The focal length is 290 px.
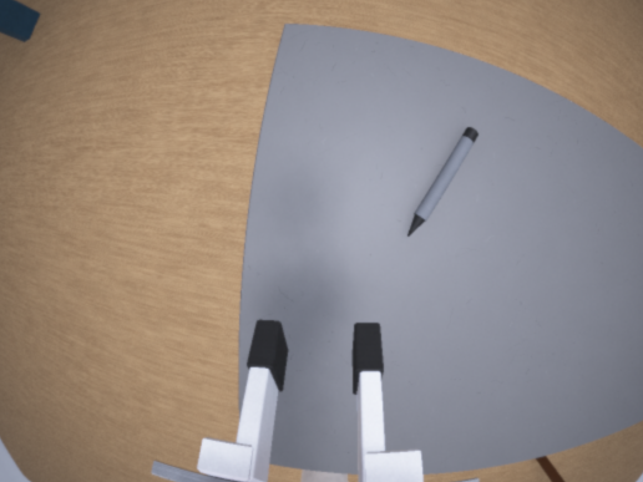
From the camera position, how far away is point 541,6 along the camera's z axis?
29.94 inches

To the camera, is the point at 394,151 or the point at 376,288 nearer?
the point at 394,151

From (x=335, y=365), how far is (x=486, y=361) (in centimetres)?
20.1

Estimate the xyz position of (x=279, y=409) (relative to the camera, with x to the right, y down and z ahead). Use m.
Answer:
(-0.059, 0.223, 0.342)

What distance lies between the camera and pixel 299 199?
305mm

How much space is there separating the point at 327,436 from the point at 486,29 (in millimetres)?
1377

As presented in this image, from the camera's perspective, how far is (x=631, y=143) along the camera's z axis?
0.852 ft

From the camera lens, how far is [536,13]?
771 mm

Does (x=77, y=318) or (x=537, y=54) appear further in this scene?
(x=77, y=318)

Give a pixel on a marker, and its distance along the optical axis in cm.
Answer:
[444,178], 27.8 cm

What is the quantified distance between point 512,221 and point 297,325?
0.28 meters

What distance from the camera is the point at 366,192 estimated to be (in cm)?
30.0

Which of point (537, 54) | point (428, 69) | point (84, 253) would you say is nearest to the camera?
point (428, 69)

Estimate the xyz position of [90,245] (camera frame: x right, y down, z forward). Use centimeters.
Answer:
(-103.3, 1.0, 102.1)

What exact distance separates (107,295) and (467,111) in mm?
1409

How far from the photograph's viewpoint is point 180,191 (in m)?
0.97

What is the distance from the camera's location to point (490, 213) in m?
0.29

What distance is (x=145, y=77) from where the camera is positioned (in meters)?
0.92
